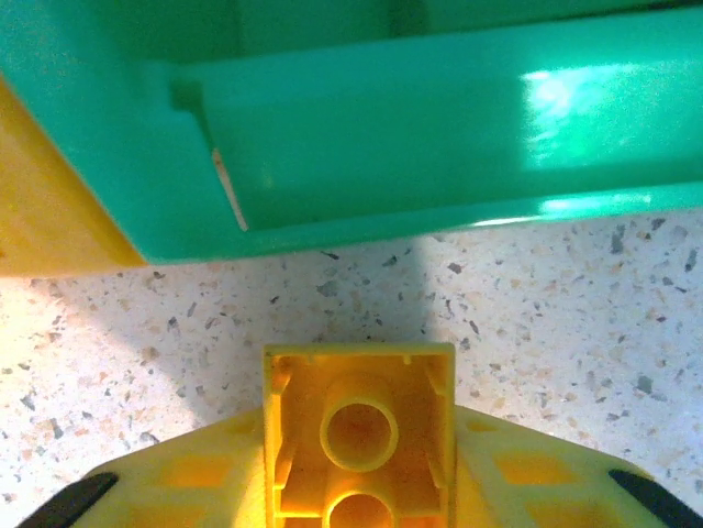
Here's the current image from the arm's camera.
Q: What's the distance between point [477, 399] and point [73, 212]?
Options: 6.9 inches | 3.3 inches
A: 3.3 inches
Q: Which is the far one, point [388, 494] or point [73, 212]?
Options: point [73, 212] | point [388, 494]
A: point [388, 494]
Q: Estimate depth: point [477, 399].
Options: 2.1 inches | 3.7 inches
A: 3.7 inches
Q: Is point [538, 356] nearer the camera than point [685, 186], or is it the reverse?
Options: point [538, 356] | point [685, 186]
A: point [685, 186]
